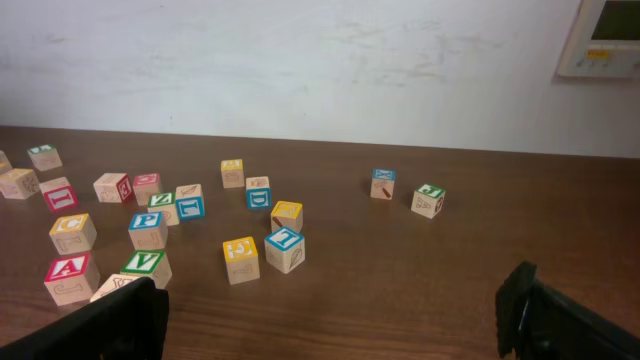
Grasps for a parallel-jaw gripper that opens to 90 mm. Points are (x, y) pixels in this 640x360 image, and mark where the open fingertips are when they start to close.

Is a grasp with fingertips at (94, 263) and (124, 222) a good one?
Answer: No

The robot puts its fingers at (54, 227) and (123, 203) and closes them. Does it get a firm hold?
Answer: No

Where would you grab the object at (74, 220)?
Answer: [[50, 244], [103, 236]]

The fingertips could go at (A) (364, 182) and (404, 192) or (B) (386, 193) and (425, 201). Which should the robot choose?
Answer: A

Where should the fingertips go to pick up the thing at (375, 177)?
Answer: [[360, 194], [401, 186]]

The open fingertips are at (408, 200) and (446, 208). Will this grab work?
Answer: Yes

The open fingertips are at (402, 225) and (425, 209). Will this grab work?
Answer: No

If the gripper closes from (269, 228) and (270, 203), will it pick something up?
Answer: No

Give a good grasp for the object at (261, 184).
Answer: [[240, 199], [278, 197]]

